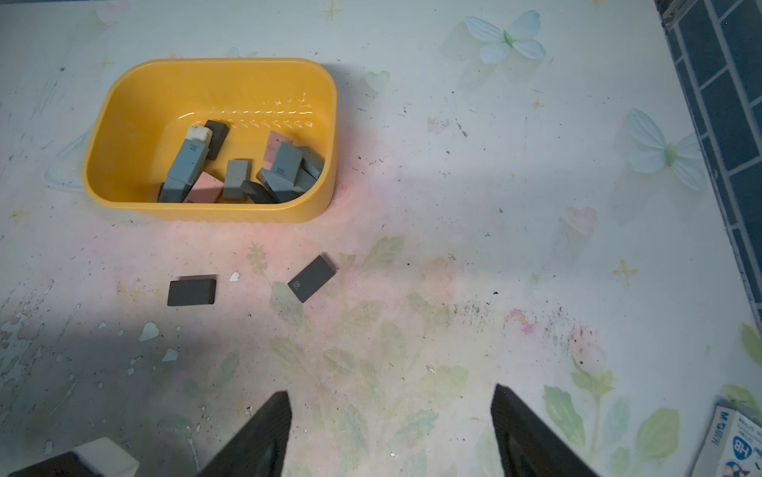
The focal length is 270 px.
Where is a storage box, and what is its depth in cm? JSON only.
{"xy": [136, 103], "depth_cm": 30.2}
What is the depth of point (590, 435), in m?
0.25
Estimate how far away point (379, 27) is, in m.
0.39
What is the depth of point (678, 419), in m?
0.25
